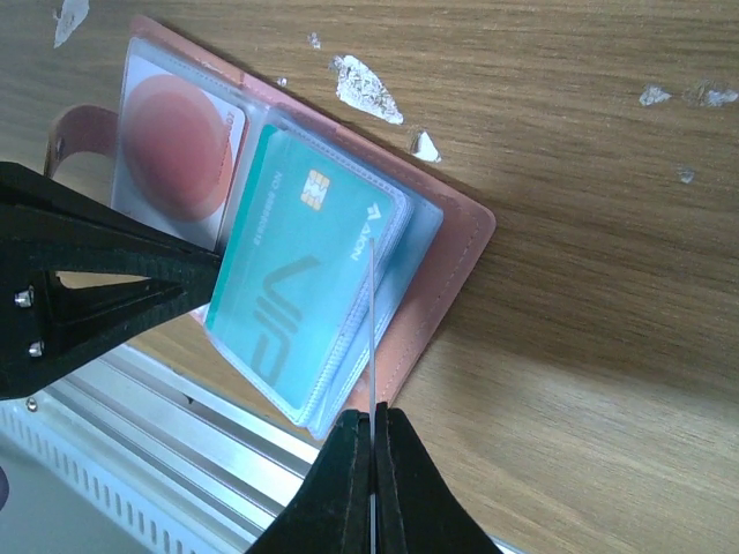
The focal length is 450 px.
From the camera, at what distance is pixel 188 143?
0.574 ft

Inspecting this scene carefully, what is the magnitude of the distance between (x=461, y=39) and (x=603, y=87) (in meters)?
0.04

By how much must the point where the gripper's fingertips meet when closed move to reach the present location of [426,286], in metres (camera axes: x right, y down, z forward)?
(0.017, -0.030, 0.048)

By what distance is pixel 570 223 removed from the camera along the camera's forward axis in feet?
0.39

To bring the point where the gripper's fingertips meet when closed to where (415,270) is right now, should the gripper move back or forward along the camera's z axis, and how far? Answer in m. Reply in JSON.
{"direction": "forward", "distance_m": 0.042}

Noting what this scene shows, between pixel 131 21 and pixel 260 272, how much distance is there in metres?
0.12

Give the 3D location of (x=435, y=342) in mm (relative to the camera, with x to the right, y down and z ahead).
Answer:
(21, 20, 146)

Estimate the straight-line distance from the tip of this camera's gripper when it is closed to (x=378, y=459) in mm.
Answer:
25

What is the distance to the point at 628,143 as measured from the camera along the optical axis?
0.11 m

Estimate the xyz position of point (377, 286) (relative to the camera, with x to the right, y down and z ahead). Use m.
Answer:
(0.002, 0.002, 0.137)

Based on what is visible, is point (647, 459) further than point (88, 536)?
No

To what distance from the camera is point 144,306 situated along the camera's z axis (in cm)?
16.4

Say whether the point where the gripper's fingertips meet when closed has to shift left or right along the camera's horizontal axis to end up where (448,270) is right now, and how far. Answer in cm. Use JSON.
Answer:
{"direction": "right", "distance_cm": 2.3}

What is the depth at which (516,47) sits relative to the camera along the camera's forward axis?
11.6 centimetres

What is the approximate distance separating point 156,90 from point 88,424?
0.21 m

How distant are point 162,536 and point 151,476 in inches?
1.49

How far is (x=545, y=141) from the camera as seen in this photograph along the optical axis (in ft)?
0.39

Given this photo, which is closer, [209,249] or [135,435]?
[209,249]

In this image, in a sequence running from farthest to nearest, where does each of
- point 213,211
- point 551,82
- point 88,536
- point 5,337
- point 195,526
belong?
point 88,536 > point 195,526 > point 213,211 > point 5,337 > point 551,82

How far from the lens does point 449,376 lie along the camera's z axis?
0.482 feet

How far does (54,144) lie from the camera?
0.727ft

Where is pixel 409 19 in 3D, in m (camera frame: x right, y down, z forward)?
(0.011, -0.074, 0.128)

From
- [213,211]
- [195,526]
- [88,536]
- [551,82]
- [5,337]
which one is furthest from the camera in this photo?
[88,536]

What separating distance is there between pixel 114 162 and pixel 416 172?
0.15 metres

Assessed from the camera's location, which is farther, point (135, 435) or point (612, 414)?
point (135, 435)

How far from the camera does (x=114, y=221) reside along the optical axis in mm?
156

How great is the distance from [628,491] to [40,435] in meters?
0.35
